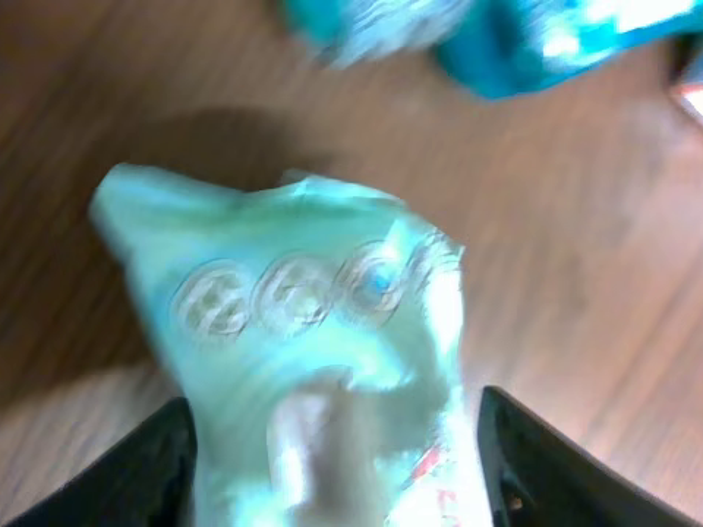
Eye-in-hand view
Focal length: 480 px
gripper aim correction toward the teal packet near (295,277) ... Left 0.005 meters, then up 0.033 meters.
